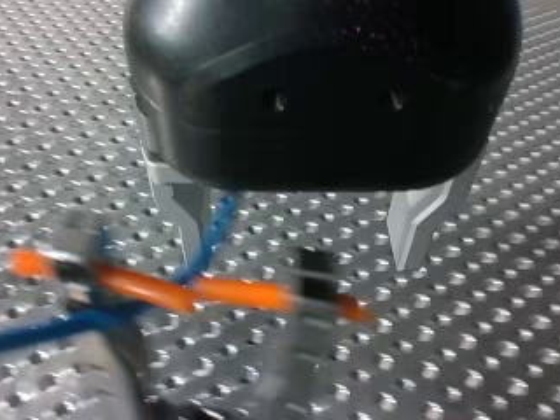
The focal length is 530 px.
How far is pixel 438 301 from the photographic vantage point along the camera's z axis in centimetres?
27.7

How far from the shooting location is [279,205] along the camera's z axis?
318mm

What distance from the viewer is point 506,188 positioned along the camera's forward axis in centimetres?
35.5

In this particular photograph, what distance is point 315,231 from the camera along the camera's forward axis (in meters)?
0.304

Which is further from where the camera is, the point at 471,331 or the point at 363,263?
the point at 363,263

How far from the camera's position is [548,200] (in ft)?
1.148

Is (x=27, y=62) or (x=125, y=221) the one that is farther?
(x=27, y=62)

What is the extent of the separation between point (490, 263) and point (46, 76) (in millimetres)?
332

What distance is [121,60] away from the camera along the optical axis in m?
0.423

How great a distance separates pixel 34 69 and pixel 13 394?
0.273 m

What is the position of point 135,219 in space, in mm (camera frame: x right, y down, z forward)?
(-82, 5, 299)

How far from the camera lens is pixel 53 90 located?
38.3 cm

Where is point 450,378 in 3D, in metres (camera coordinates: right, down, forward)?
(0.078, 0.077, 0.244)

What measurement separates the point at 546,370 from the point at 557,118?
247mm

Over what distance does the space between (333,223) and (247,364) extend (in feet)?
0.352

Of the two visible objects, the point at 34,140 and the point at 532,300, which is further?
the point at 34,140

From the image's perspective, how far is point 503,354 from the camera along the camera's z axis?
0.845 ft

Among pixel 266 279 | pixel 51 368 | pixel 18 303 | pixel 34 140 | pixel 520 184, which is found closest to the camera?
pixel 51 368

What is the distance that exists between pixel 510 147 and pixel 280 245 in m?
0.201

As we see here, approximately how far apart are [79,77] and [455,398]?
33.4cm

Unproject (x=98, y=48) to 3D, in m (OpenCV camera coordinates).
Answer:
(-0.148, -0.132, 0.434)

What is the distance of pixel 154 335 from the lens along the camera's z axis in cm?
24.3

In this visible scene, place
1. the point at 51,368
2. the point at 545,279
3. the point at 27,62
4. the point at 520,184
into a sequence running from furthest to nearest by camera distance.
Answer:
1. the point at 27,62
2. the point at 520,184
3. the point at 545,279
4. the point at 51,368
